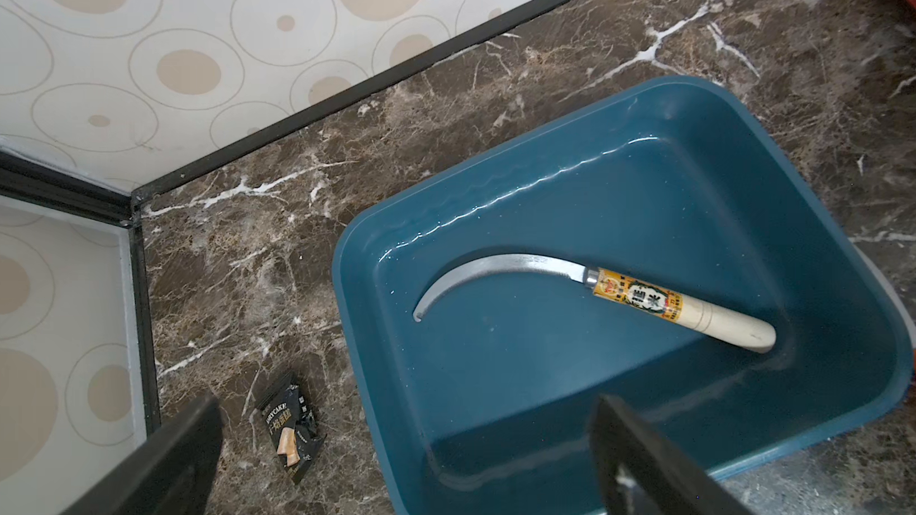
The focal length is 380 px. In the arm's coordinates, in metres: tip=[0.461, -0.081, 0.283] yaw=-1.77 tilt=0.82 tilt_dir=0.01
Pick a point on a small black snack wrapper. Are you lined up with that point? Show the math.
Small black snack wrapper: at (283, 405)
Going straight down, the gripper lands at: (471, 360)
Offset right in the image ~ -0.173 m
Offset up in the image ~ -0.037 m
Image right, in the arm's axes = (cos(yaw), sin(yaw)) = (cos(-1.77), sin(-1.77)) = (-0.198, -0.980)
Image up, in the arm's axes = (-sin(yaw), cos(yaw)) = (0.980, -0.198)
Move = offset right * image right + offset up * image up = -0.173 * (-0.198, -0.980) + (-0.037) * (0.980, -0.198) = (-0.002, 0.177) m
Target = tip + move = (0.461, -0.081) + (-0.002, 0.177) = (0.459, 0.096) m
Distance to move = sqrt((-0.002)**2 + 0.177**2) = 0.177 m
Lined up (within 0.02 m)? 0.177 >= 0.02, so no
